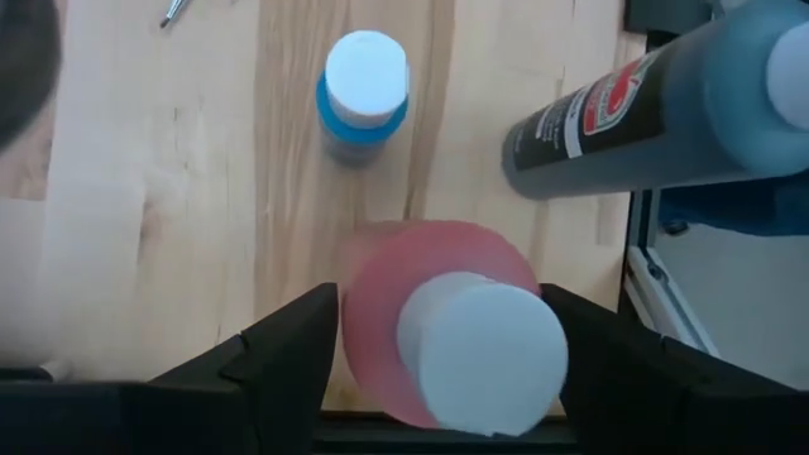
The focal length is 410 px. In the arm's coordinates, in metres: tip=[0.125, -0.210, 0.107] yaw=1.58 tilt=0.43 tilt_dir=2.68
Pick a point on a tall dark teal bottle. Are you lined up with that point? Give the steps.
Tall dark teal bottle: at (645, 114)
Going straight down, the gripper lands at: (444, 302)
Error right in the image ~ 0.068 m
Error up in the image ~ 0.056 m
Image right, in the arm's axes = (cos(yaw), sin(yaw)) = (cos(1.58), sin(1.58)) = (-0.009, 1.000)
Image up, in the arm's axes = (-sin(yaw), cos(yaw)) = (-1.000, -0.009)
Move = error right * image right + error up * image up = 0.068 * (-0.009, 1.000) + 0.056 * (-1.000, -0.009) = (-0.057, 0.067) m
New position = tip + move = (0.125, -0.210) + (-0.057, 0.067) = (0.068, -0.143) m
Length of the move = sqrt((-0.057)**2 + 0.067**2) = 0.088 m
Lined up (within 0.02 m)? 0.088 >= 0.02, so no
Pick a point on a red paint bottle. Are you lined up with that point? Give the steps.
Red paint bottle: at (378, 303)
Going straight down, the gripper lands at: (444, 302)
Error right in the image ~ -0.020 m
Error up in the image ~ 0.002 m
Image right, in the arm's axes = (cos(yaw), sin(yaw)) = (cos(1.58), sin(1.58)) = (-0.009, 1.000)
Image up, in the arm's axes = (-sin(yaw), cos(yaw)) = (-1.000, -0.009)
Move = error right * image right + error up * image up = -0.020 * (-0.009, 1.000) + 0.002 * (-1.000, -0.009) = (-0.002, -0.020) m
New position = tip + move = (0.125, -0.210) + (-0.002, -0.020) = (0.123, -0.230) m
Length of the move = sqrt((-0.002)**2 + (-0.020)**2) = 0.02010 m
Lined up (within 0.02 m)? 0.02010 >= 0.02, so no
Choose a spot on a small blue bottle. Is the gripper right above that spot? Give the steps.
Small blue bottle: at (364, 94)
Going straight down, the gripper lands at: (444, 302)
Error right in the image ~ -0.019 m
Error up in the image ~ 0.061 m
Image right, in the arm's axes = (cos(yaw), sin(yaw)) = (cos(1.58), sin(1.58)) = (-0.009, 1.000)
Image up, in the arm's axes = (-sin(yaw), cos(yaw)) = (-1.000, -0.009)
Move = error right * image right + error up * image up = -0.019 * (-0.009, 1.000) + 0.061 * (-1.000, -0.009) = (-0.061, -0.020) m
New position = tip + move = (0.125, -0.210) + (-0.061, -0.020) = (0.064, -0.230) m
Length of the move = sqrt((-0.061)**2 + (-0.020)**2) = 0.064 m
Lined up (within 0.02 m)? 0.064 >= 0.02, so no
